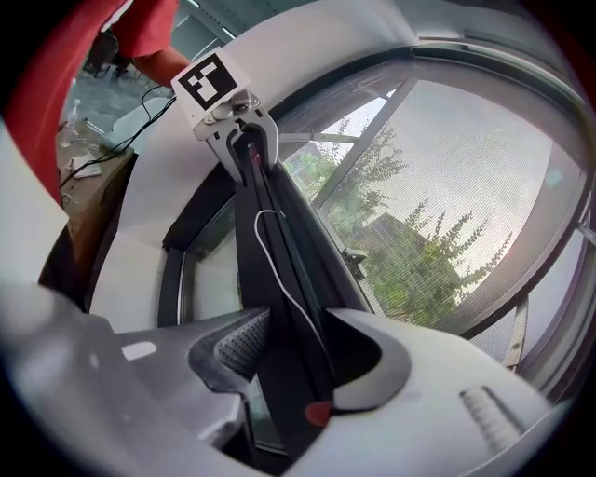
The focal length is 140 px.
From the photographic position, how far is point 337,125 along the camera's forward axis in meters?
0.416

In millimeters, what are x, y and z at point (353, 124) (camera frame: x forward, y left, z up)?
(424, -212, 431)

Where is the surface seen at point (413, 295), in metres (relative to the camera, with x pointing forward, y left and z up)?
(0.310, -0.320, -0.156)

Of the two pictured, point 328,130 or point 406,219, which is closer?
point 406,219

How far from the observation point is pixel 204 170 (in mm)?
399

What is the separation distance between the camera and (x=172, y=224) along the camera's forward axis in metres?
0.492

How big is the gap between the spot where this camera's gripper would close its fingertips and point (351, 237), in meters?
0.447

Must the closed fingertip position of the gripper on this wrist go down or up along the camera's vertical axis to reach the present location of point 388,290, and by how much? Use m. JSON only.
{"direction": "down", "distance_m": 0.100}

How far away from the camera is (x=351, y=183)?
0.518m

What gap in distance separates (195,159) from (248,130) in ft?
1.029

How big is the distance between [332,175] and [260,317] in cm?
60.2

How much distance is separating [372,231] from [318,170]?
0.316 metres

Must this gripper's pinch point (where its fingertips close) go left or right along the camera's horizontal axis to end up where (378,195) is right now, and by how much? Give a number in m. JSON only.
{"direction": "right", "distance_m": 0.282}

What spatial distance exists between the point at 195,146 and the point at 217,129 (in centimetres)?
30.1

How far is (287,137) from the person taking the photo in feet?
1.284

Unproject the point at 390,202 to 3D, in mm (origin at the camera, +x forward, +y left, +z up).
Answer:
(392, -297, 116)

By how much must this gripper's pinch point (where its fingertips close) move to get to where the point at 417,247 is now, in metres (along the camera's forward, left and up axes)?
(0.213, -0.339, 0.031)

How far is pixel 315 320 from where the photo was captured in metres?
0.093

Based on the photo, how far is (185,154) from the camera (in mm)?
335

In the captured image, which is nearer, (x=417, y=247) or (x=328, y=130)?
(x=417, y=247)

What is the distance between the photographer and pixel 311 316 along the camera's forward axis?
0.311 feet

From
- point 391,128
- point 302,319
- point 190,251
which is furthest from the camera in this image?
point 190,251

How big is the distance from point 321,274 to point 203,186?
0.534 metres

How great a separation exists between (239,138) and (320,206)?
42.9 cm

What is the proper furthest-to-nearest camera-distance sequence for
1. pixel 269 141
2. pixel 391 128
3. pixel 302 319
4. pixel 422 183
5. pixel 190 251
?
pixel 190 251
pixel 391 128
pixel 422 183
pixel 269 141
pixel 302 319

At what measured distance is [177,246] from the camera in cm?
58.7

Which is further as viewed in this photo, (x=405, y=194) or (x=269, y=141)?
(x=405, y=194)
